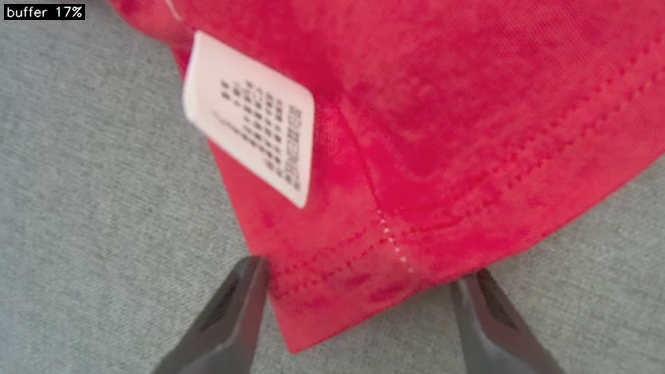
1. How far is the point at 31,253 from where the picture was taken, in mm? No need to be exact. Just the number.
130
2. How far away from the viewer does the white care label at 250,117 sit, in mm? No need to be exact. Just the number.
81
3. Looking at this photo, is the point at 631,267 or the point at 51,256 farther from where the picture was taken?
point at 51,256
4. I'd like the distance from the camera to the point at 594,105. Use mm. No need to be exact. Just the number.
81
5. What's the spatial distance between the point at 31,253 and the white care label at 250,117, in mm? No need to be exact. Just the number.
89
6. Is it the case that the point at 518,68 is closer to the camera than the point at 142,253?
yep
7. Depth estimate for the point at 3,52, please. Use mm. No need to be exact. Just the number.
140
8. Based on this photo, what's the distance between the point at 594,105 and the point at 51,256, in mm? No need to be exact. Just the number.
135
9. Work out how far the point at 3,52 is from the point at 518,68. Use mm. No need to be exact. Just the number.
140
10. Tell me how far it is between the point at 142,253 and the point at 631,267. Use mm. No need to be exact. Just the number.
113
